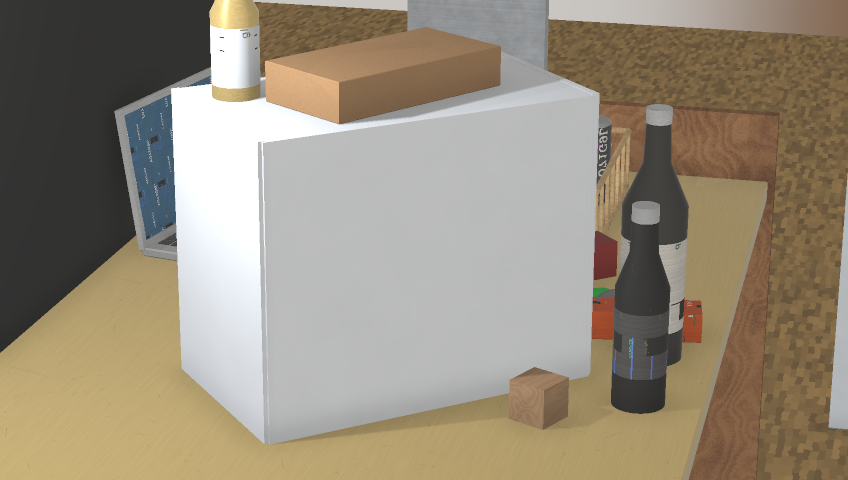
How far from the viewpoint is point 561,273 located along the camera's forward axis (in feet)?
7.52

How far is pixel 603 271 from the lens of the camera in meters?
2.66

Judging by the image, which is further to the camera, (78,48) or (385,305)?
(78,48)

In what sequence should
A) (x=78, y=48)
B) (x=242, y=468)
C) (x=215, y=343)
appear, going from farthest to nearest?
(x=78, y=48), (x=215, y=343), (x=242, y=468)

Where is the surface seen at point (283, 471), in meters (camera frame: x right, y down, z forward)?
(-0.144, 0.238, 2.114)

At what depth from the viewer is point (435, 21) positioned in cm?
539.7

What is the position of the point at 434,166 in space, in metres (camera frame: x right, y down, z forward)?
(0.011, -0.078, 2.172)

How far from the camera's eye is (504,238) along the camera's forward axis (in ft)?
7.36

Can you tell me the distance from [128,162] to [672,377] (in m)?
0.80

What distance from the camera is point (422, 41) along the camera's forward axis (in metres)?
2.28

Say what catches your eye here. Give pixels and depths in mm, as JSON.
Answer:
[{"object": "box", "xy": [382, 74], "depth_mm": 2154}]

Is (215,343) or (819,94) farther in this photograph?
(819,94)

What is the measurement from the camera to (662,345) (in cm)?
223.9

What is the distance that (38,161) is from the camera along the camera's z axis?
2474 mm

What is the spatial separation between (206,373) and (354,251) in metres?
0.26

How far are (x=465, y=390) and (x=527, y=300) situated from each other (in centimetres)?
12.1

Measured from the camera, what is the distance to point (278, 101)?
2.20 meters

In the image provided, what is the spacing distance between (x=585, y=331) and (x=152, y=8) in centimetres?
83.8
